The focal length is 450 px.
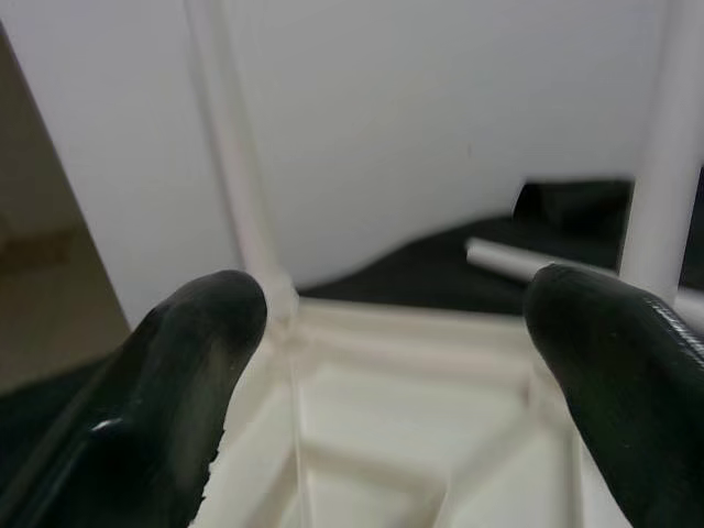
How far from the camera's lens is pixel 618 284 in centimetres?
8.2

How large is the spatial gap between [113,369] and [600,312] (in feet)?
0.253

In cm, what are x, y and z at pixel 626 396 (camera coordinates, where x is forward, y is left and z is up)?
(6.8, -4.2, -2.1)

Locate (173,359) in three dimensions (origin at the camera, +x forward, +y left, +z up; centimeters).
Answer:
(6.6, 2.7, -1.4)

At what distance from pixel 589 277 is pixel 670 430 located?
0.034 m

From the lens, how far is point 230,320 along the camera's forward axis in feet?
0.279

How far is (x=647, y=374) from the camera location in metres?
0.064

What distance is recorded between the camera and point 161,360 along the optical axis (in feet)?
0.212

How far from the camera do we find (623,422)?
0.228 ft

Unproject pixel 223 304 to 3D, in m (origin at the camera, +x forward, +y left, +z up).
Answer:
(0.086, 0.025, -0.008)

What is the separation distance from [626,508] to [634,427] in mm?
14

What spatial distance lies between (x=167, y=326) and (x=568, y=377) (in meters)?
0.073

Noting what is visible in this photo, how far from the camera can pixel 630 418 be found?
68 millimetres

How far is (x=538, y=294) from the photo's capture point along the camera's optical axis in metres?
0.098

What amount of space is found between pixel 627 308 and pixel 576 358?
14mm

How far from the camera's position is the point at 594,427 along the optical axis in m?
0.077

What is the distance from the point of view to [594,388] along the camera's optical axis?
0.077m
